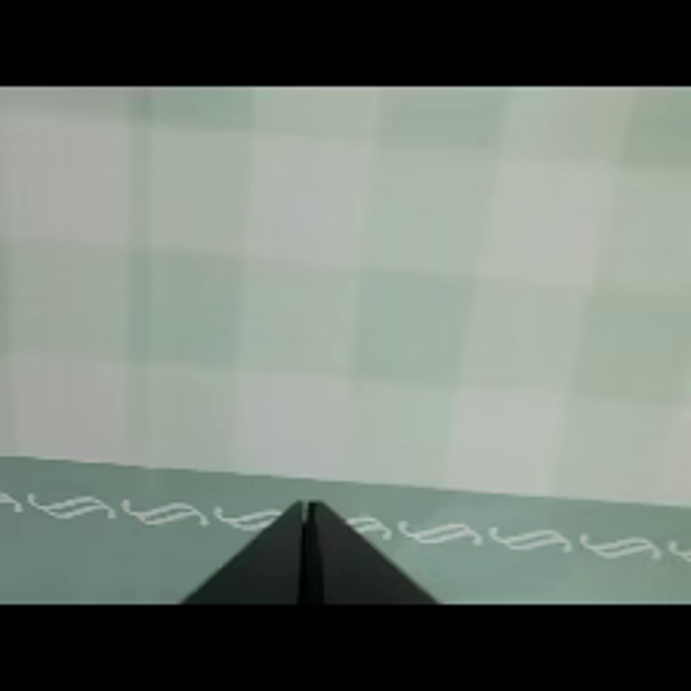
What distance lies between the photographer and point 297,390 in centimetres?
26.8

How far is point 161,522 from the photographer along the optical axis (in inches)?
11.35

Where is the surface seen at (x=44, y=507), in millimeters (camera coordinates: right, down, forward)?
(-103, 50, 286)

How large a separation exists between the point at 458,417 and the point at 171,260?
4.88 inches

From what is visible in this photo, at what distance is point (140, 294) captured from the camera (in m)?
0.256

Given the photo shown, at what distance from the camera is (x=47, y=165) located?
0.240 m

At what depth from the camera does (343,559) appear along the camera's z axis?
6.00 inches

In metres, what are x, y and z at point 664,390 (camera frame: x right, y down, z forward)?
(0.141, 0.002, 0.273)

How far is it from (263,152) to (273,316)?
5.7cm

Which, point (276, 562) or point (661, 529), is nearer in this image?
point (276, 562)

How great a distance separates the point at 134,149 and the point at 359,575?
16.6 cm

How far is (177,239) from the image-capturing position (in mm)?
249

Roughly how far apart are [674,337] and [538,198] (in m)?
0.077

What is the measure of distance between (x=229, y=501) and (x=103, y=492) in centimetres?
5.1

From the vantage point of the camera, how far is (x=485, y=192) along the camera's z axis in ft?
0.808

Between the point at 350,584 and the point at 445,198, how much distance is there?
15.5 centimetres

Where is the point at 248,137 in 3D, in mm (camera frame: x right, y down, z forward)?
(-17, -83, 238)

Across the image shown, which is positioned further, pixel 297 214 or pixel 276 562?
pixel 297 214

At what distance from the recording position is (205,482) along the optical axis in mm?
283

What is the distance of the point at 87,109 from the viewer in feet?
0.766

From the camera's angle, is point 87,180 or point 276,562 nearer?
point 276,562
